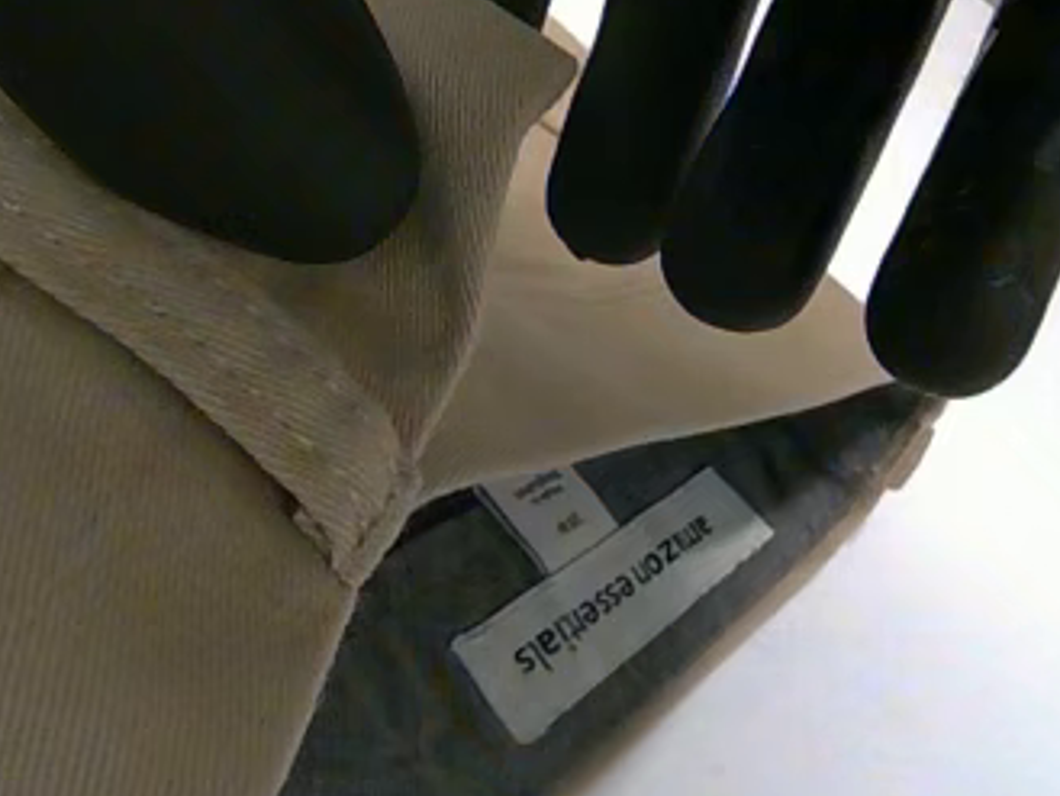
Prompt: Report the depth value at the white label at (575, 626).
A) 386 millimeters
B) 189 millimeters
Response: B)

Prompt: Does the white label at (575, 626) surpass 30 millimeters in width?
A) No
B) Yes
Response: A)

